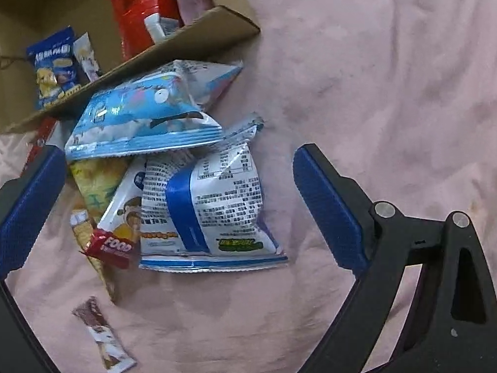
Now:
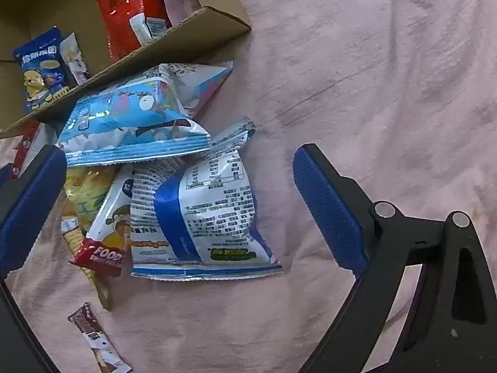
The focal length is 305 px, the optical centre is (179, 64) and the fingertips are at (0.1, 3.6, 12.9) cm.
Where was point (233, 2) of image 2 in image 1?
[243, 4]
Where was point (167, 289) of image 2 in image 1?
[174, 281]
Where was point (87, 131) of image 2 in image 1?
[102, 123]
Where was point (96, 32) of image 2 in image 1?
[110, 31]
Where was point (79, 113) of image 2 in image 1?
[94, 106]
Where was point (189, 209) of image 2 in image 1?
[200, 199]
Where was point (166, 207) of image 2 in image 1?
[177, 196]
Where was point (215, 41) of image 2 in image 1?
[226, 40]
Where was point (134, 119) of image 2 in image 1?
[149, 111]
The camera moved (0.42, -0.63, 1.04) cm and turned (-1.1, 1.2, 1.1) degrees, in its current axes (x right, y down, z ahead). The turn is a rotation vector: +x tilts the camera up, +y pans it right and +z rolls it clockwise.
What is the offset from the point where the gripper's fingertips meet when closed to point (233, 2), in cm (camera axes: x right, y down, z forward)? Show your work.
In image 1: (243, 4)
Lens distortion: small
With the camera's turn undone = (243, 4) rotated by (1.1, -1.2, -1.1) degrees = (235, -3)
Disparity in y = -3 - 2 = -5 px, too small to triangulate
Depth by eye ≈ 21.6 cm
Right of the camera = (x - centre x) · depth / focal length = (233 - 179) · 21.6 / 305 = 3.8 cm
Down from the camera = (y - centre y) · depth / focal length = (2 - 64) · 21.6 / 305 = -4.4 cm
Offset = (right, down, depth) - fingertips = (3.8, -4.4, 21.6) - (0.1, 3.6, 12.9) = (3.7, -8.0, 8.7) cm
Between the fingers? no
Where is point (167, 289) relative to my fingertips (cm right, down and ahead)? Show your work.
In image 1: (174, 281)
Lens distortion: too large to triangulate
Depth by eye ≈ 18.7 cm
Right of the camera ≈ -0.9 cm
Down from the camera ≈ 17.4 cm
Offset = (right, down, depth) - fingertips = (-0.9, 17.4, 18.7) - (0.1, 3.6, 12.9) = (-1.0, 13.8, 5.8) cm
Between the fingers? no
